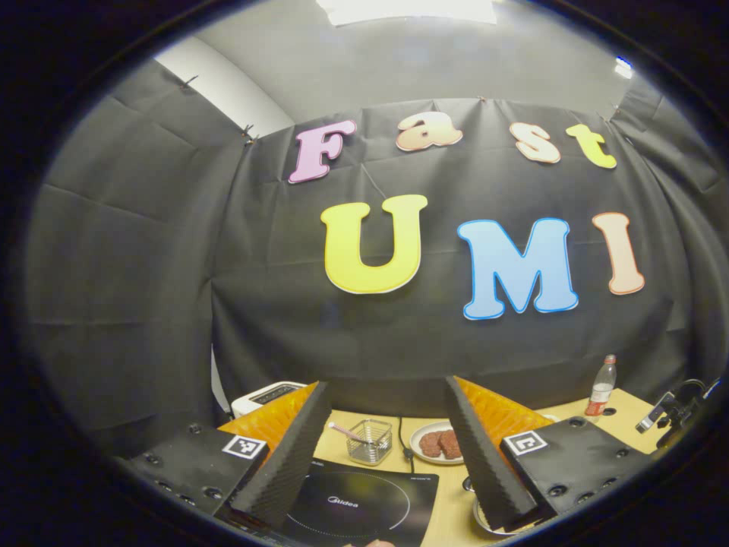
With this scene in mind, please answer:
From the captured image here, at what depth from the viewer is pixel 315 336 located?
76.0 cm

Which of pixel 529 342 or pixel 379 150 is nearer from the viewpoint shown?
pixel 529 342

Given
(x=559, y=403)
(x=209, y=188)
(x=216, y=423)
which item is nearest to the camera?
(x=559, y=403)

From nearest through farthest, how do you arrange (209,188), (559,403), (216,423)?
1. (559,403)
2. (216,423)
3. (209,188)

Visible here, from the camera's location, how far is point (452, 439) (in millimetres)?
453

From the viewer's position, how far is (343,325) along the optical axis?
2.423ft

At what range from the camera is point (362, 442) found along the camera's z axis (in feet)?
1.326

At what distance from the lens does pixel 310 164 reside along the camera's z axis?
93.1 centimetres

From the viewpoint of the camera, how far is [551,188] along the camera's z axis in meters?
0.625

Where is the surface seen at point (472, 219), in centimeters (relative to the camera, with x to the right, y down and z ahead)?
(33.7, -19.6, 69.2)

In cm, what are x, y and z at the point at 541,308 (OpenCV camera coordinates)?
(51.6, 11.7, 56.6)

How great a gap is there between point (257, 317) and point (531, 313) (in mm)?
923

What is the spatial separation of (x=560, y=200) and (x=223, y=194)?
1.416 m

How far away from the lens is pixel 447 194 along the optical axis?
2.395ft

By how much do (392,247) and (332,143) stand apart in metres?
0.628

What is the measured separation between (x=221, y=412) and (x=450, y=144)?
155.2 centimetres

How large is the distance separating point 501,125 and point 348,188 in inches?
28.54

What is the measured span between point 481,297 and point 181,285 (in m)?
1.034

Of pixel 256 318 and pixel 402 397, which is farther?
pixel 256 318

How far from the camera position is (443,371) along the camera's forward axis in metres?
0.621

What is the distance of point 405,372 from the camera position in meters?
0.657

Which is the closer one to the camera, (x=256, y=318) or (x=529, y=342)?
(x=529, y=342)

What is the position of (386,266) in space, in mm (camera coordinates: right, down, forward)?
(67, -25, 730)
